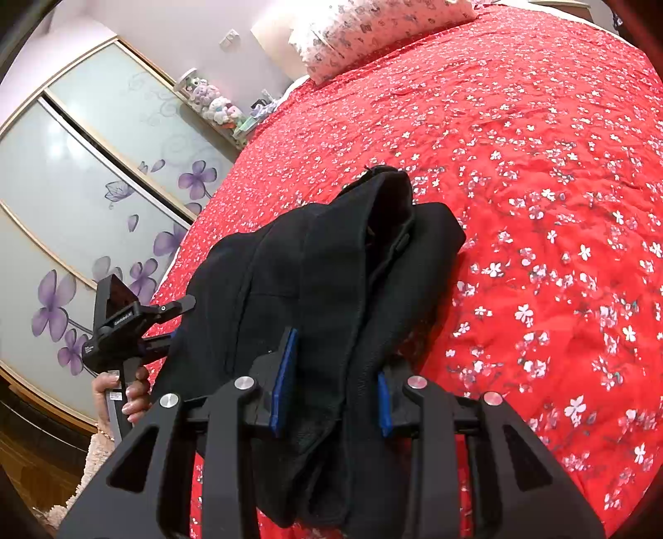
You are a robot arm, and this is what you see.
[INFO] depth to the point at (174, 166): 151.1 centimeters
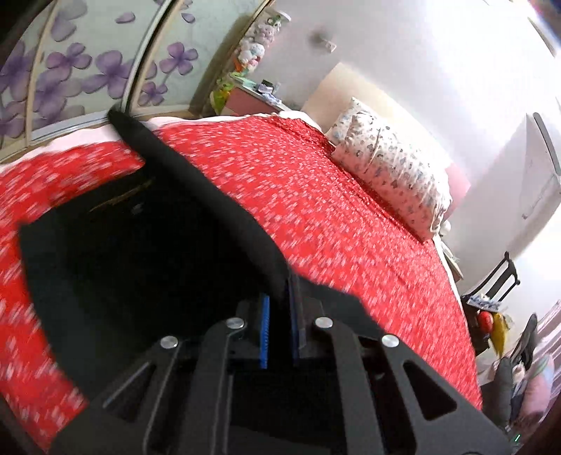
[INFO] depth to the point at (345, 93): 128.4 centimeters
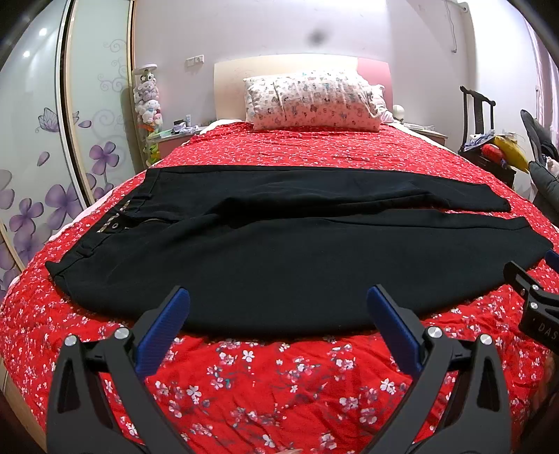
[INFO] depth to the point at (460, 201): 31.1 centimeters
